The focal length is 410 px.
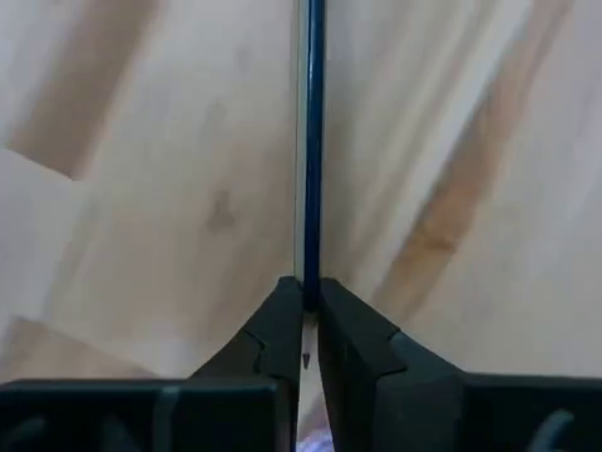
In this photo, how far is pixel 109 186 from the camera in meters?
0.105

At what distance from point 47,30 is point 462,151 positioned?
115mm

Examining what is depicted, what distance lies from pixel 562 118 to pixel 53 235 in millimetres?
148

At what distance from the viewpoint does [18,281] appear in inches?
4.08

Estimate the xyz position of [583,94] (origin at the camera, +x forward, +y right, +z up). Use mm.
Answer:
(124, 83, 38)

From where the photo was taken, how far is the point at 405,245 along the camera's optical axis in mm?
120

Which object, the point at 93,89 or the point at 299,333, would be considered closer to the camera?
the point at 299,333

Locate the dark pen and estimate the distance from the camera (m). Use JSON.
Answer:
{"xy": [311, 138], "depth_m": 0.110}

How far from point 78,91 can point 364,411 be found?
10.0 centimetres

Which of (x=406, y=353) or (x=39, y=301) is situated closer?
(x=406, y=353)

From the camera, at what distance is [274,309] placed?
83 millimetres

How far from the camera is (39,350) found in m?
0.107

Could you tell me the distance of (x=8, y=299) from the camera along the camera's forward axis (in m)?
0.104

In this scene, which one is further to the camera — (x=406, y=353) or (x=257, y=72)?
(x=257, y=72)

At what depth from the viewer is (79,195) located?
0.340 ft

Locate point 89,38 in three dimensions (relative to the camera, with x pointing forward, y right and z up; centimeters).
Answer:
(10.0, -5.4, 4.8)

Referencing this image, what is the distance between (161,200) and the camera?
0.353 ft

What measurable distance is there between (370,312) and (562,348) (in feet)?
0.288
